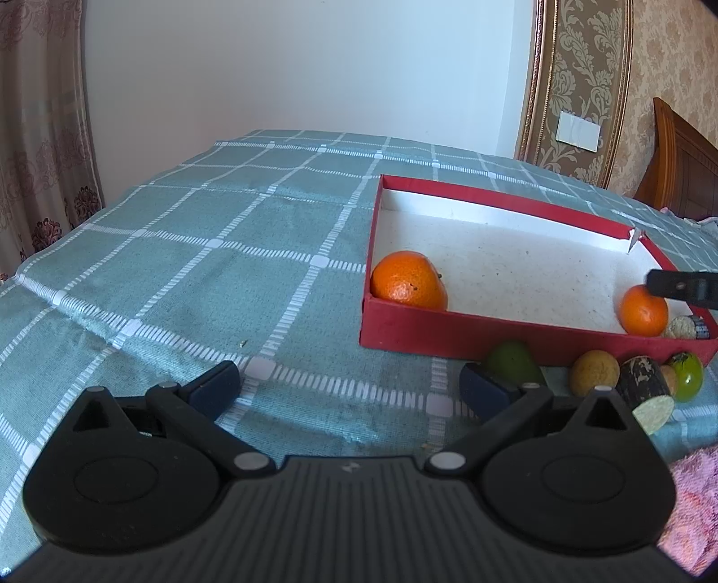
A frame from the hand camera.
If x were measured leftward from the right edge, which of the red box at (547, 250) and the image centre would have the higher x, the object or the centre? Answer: the centre
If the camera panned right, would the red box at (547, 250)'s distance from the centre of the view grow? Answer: no
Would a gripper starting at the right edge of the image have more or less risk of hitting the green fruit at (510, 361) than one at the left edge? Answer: more
